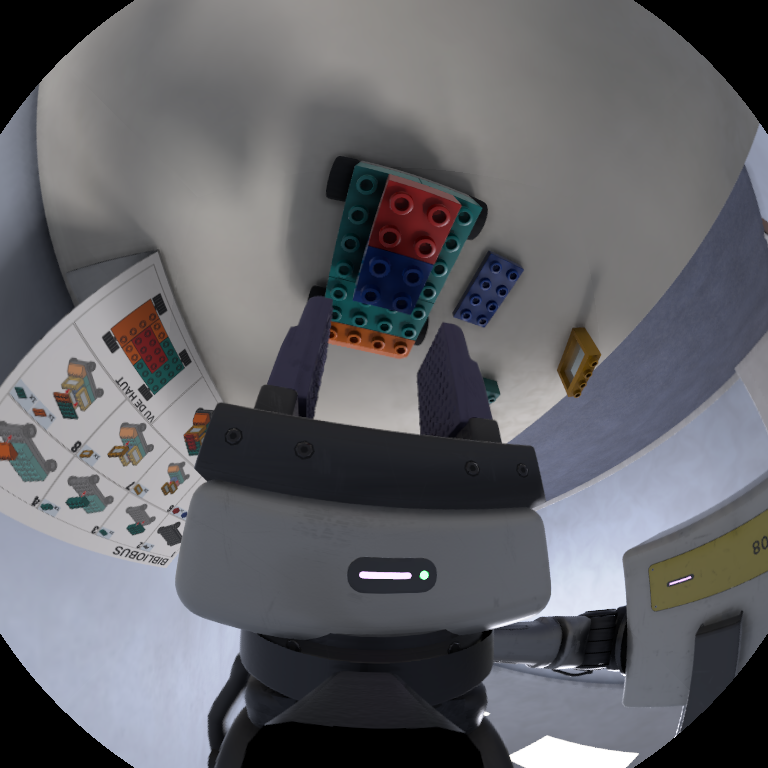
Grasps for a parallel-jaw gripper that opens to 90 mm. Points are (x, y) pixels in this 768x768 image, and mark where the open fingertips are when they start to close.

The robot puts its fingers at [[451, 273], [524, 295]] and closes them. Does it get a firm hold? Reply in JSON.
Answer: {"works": true}

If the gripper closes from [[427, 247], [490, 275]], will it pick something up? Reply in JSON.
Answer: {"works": false, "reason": "blocked"}

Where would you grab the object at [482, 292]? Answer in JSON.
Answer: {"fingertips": [[457, 278], [512, 301]]}

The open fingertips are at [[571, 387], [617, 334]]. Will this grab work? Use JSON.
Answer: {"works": false, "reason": "slips"}

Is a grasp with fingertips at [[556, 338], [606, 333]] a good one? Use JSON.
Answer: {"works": true}

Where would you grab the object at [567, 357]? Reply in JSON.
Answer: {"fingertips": [[544, 368], [601, 346]]}

